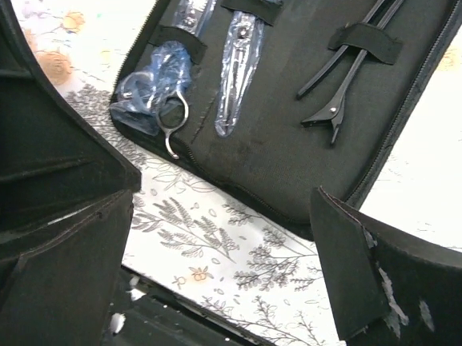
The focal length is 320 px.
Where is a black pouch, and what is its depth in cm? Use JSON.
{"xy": [270, 164], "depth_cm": 21.9}
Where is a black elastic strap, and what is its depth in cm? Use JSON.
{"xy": [364, 36], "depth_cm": 19.4}
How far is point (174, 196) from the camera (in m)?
0.24
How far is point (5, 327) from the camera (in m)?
0.07
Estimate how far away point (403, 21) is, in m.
0.19
